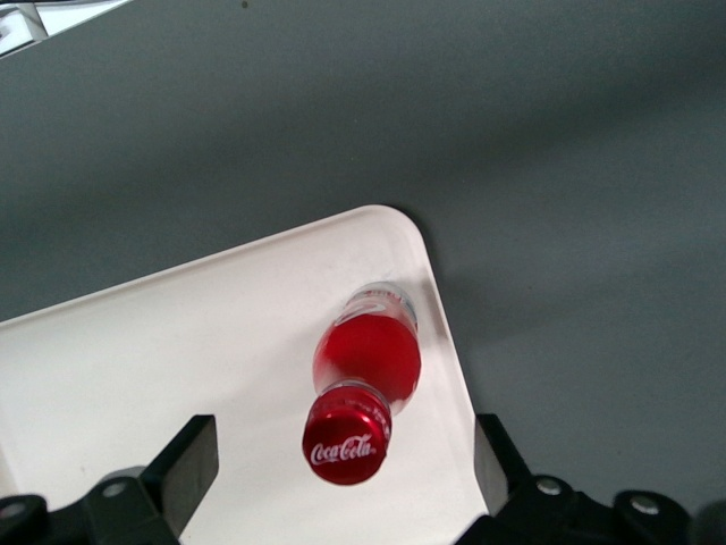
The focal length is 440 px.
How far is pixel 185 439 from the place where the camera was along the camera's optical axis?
0.121 metres

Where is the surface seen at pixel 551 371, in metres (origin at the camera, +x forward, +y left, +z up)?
(0.311, -0.131, -0.071)

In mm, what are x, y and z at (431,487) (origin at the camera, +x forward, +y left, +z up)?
(322, -47, -159)

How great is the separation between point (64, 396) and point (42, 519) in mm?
289

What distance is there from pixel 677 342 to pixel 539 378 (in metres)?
0.099

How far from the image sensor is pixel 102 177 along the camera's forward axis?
310mm

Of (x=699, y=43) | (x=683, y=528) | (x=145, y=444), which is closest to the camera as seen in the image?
(x=683, y=528)

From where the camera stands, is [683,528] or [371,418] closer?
[683,528]

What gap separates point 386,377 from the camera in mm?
188

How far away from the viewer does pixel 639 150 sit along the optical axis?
292 millimetres

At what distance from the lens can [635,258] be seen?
30.0 cm

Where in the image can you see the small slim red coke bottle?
(365, 379)

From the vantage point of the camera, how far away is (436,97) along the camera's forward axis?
0.294 metres

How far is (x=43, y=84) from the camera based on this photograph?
0.998ft

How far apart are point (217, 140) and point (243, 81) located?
44mm

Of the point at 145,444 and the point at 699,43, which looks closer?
the point at 699,43

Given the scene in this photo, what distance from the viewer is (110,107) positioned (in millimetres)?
304

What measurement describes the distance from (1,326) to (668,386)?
0.491 m
